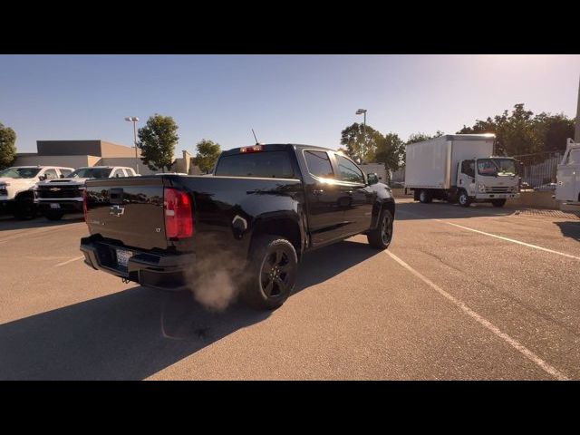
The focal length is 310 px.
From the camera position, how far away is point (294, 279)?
12.9 feet

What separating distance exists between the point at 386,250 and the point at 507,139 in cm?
3364

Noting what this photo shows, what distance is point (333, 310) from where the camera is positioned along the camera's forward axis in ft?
12.0

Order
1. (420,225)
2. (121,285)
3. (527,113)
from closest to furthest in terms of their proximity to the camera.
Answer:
(121,285) < (420,225) < (527,113)

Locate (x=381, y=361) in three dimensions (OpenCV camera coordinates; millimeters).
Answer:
(760, 1199, 2598)

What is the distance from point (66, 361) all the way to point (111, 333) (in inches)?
21.1

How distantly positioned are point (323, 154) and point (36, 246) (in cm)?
716

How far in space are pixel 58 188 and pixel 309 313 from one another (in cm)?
1165

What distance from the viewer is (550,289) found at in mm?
4223

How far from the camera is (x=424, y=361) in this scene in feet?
8.50

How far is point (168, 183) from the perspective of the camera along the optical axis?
2803mm

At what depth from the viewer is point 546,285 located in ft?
14.3

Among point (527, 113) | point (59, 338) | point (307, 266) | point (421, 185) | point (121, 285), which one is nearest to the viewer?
point (59, 338)

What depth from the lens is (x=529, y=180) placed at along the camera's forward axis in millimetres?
22344

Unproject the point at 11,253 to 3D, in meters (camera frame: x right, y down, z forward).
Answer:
(-6.06, 0.78, 6.77)

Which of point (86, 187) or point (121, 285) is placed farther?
point (121, 285)

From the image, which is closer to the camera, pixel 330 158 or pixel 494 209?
pixel 330 158

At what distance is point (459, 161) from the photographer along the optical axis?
16.5 m

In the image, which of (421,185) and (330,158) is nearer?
(330,158)

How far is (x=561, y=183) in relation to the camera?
12.0m

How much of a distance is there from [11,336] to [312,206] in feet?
11.9

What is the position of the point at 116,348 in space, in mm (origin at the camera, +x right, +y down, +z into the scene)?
(-1602, 1209, 2873)

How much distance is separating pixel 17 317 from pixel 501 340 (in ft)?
17.0
